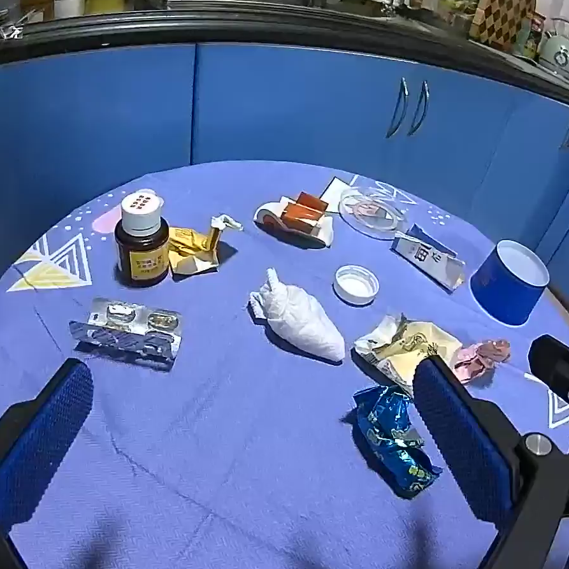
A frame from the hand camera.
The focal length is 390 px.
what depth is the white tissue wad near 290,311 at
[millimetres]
about 281mm
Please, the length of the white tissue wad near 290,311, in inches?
about 3.1in
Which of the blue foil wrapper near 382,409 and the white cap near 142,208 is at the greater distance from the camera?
the white cap
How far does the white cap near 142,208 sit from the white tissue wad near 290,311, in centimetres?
about 13.3cm
